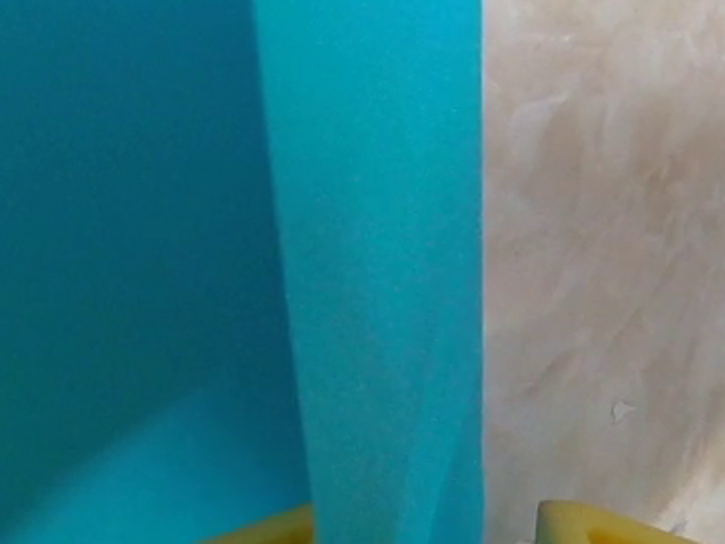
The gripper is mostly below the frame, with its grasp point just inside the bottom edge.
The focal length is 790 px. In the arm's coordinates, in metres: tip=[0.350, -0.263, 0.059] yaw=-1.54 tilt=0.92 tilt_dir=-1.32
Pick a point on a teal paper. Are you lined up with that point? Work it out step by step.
Teal paper: at (48, 80)
Spot straight below the gripper: (244, 435)
Error right in the picture ≈ -0.021 m
Error up in the picture ≈ 0.053 m
Picture right, in the arm's axes = (cos(yaw), sin(yaw)) = (cos(-1.54), sin(-1.54)) = (0.031, -1.000)
Picture up, in the arm's axes = (-sin(yaw), cos(yaw)) = (1.000, 0.031)
Move = error right * picture right + error up * picture up = -0.021 * (0.031, -1.000) + 0.053 * (1.000, 0.031) = (0.052, 0.023) m
New position = tip + move = (0.350, -0.263) + (0.052, 0.023) = (0.402, -0.240) m
Distance to move = sqrt(0.052^2 + 0.023^2) = 0.057 m
Lined up (within 0.02 m)? 0.057 >= 0.02, so no
